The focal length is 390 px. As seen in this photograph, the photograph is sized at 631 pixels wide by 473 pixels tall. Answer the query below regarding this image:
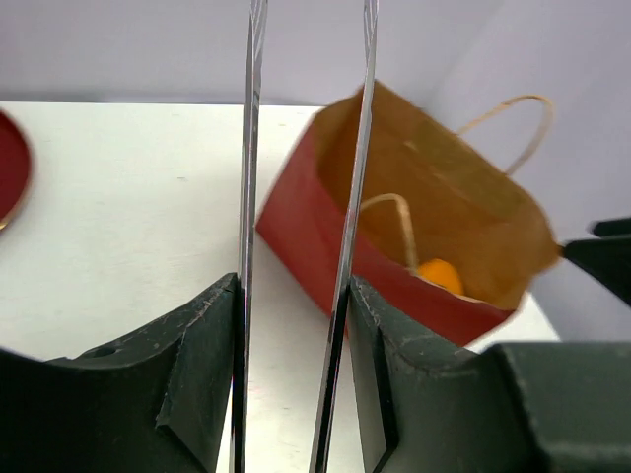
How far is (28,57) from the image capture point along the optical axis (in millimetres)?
543

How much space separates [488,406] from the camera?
0.039m

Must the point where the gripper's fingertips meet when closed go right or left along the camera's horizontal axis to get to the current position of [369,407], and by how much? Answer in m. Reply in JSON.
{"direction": "right", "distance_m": 0.021}

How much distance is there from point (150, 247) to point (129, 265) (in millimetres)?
37

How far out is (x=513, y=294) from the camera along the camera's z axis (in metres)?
0.424

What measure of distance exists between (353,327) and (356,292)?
0.014 meters

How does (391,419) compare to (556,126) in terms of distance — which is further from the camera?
(556,126)

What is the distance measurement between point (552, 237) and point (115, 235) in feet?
1.775

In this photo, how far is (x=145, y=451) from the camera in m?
0.069

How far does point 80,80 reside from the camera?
598mm

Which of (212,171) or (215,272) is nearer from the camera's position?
(215,272)

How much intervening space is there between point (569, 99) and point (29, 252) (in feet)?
2.938

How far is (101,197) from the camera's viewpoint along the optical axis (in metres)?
0.548

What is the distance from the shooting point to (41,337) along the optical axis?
43.6 centimetres

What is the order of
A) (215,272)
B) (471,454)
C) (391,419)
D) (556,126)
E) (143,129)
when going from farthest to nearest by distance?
(556,126), (143,129), (215,272), (391,419), (471,454)

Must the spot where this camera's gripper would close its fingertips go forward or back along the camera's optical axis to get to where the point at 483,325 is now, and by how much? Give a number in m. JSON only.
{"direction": "forward", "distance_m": 0.222}

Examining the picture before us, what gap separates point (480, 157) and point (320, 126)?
0.194m

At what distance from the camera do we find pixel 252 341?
1.698 feet

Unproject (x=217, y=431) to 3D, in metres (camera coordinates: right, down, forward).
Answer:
(-0.026, 0.056, 0.112)

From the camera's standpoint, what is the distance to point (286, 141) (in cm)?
73.7

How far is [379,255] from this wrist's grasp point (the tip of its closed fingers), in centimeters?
23.2

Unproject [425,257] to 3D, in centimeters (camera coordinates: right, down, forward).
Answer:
(17.3, 2.6, 57.0)

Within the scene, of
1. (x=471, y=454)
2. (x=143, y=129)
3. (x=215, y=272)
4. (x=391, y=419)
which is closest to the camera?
(x=471, y=454)

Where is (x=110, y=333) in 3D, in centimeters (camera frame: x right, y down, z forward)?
(-23.7, 11.2, 46.3)

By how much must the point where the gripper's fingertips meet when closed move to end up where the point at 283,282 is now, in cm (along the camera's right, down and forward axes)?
(-3.1, 4.6, 43.0)

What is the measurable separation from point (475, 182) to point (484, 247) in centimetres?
8.3

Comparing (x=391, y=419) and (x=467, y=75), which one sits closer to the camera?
(x=391, y=419)
